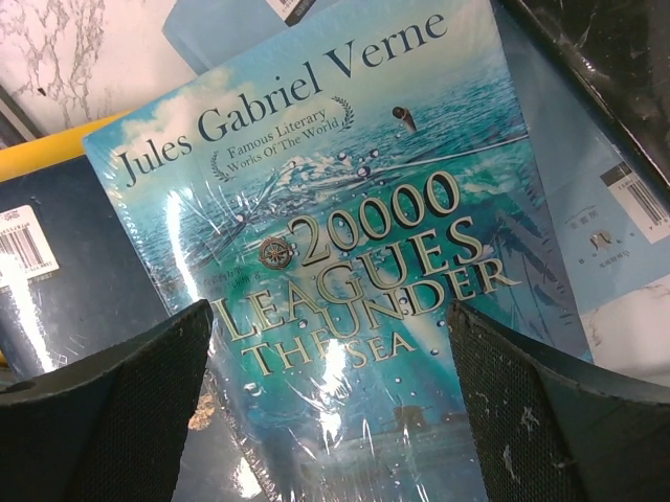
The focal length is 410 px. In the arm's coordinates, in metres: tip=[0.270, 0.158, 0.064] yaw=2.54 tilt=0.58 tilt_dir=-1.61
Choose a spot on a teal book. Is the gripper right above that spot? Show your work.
Teal book: pixel (338, 183)
Where the gripper would land: (334, 299)
Offset right in the picture ≈ 0.002 m
Offset up in the picture ≈ 0.044 m
Picture right, in the arm's axes = (cos(yaw), sin(yaw)) = (cos(2.54), sin(2.54)) = (-0.824, 0.566)
Picture up, in the arm's axes = (-sin(yaw), cos(yaw)) = (-0.566, -0.824)
Move = offset right · picture right + offset up · picture up = 0.002 · (-0.824, 0.566) + 0.044 · (-0.566, -0.824) = (-0.027, -0.035) m
Target = tip + move = (0.270, 0.158) + (-0.027, -0.035) = (0.243, 0.123) m
Distance to move = √((-0.027)² + (-0.035)²) = 0.044 m
Lined up (within 0.02 m)? 0.044 ≥ 0.02, so no
